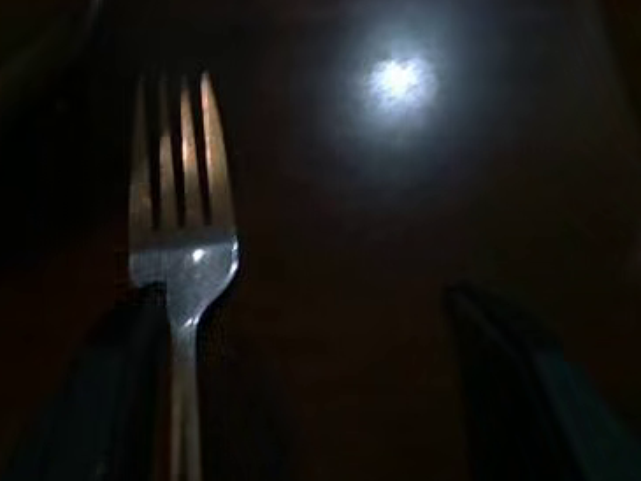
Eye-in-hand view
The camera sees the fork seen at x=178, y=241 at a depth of 14.6 cm.
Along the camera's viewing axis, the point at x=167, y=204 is 15.1 cm out.
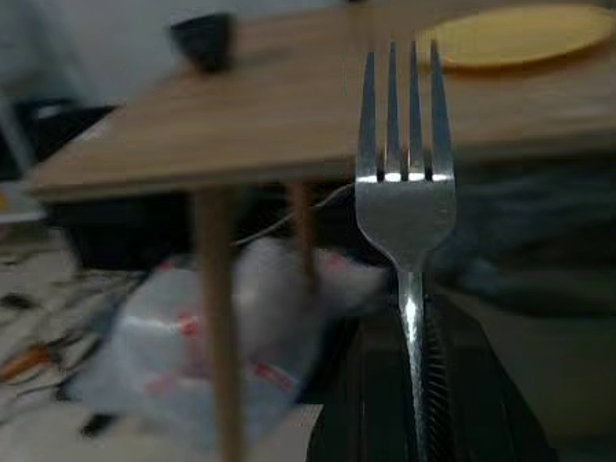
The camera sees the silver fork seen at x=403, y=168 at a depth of 11.9 cm.
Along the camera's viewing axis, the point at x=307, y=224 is 105.4 cm out.
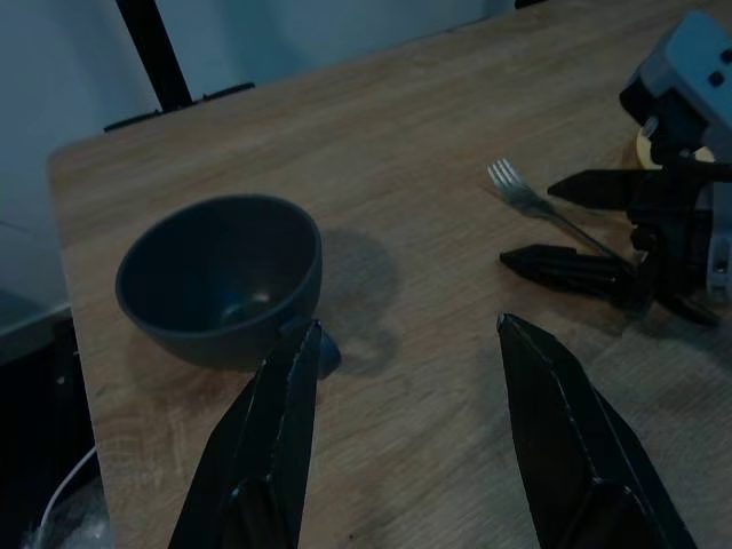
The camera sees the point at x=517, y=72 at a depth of 48.8 cm.
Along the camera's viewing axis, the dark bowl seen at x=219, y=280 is 26.3 cm out.
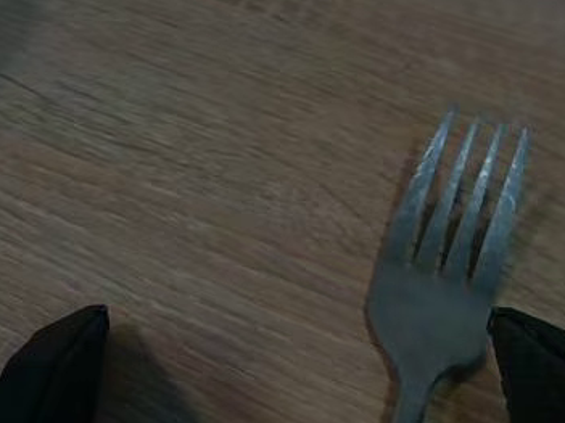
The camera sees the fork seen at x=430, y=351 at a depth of 10.8 cm.
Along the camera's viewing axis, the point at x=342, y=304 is 11.6 cm out.
